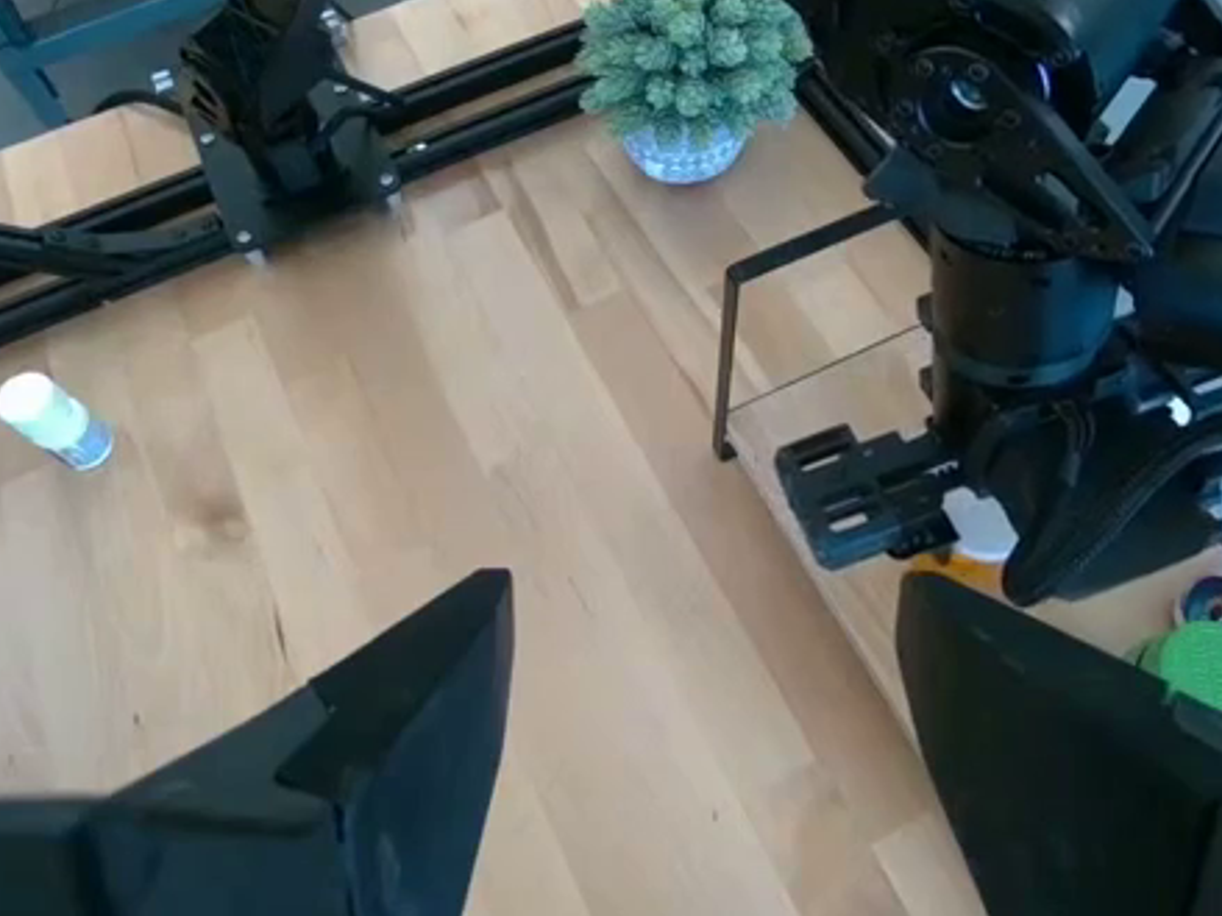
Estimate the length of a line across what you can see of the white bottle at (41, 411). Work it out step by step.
True span: about 7.2 cm
Opposite edges: (6, 385), (104, 458)
Apparent span = sqrt((104 - 6)^2 + (458 - 385)^2) = 122 px
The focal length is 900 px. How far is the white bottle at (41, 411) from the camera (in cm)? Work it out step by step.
Depth = focal length * true span / apparent span = 900 * 7.2 / 122 = 53.1 cm
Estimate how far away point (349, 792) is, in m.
0.056
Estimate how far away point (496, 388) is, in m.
0.588
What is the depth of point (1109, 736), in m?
0.065
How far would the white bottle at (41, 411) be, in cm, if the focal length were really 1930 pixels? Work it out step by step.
Depth = focal length * true span / apparent span = 1930 * 7.2 / 122 = 113.9 cm
